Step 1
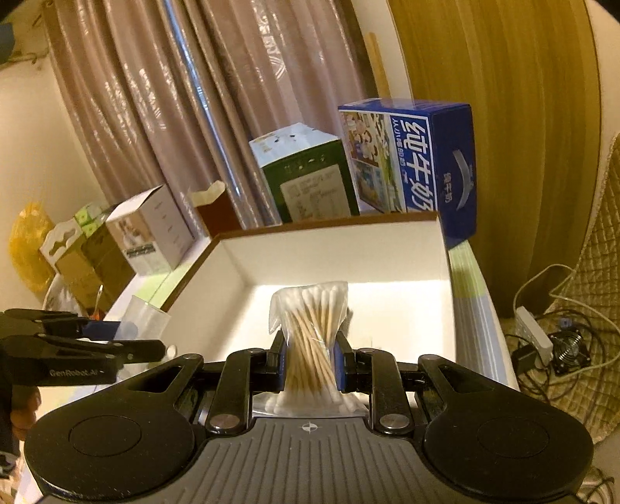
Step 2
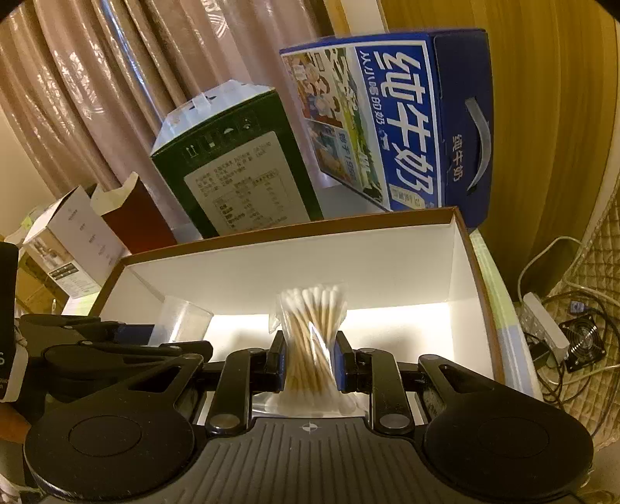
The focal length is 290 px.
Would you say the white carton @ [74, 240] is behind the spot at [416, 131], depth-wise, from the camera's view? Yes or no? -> yes
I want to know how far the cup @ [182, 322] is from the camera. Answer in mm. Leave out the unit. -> 227
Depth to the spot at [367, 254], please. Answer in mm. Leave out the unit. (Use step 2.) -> 223
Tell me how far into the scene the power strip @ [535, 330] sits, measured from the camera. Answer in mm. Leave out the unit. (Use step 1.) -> 496
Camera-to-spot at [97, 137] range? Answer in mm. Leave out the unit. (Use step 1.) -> 1404
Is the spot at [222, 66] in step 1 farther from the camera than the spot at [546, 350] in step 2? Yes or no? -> yes
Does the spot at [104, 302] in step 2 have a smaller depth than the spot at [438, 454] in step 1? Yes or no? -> no
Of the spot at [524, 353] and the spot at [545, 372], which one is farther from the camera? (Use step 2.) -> spot at [545, 372]
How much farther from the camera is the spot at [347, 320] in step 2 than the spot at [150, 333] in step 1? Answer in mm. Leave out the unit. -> 58
